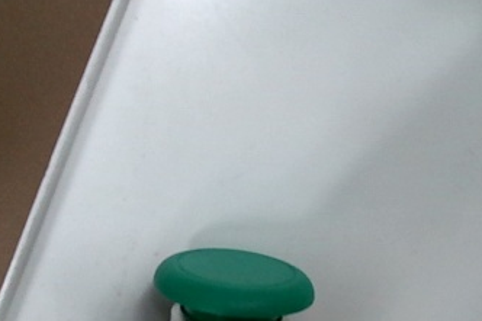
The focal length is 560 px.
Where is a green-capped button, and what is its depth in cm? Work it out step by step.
Pixel: (233, 291)
Opposite edges: (156, 288), (313, 295)
Size in the image = sqrt((313 - 156)**2 + (295 - 288)**2) = 157 px
Physical size ~ 4.1 cm
Distance = focal length * physical size / size in the image = 560 * 4.1 / 157 = 14.6 cm
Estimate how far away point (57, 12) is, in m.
0.173
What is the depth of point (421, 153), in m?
0.177
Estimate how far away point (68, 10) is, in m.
0.173
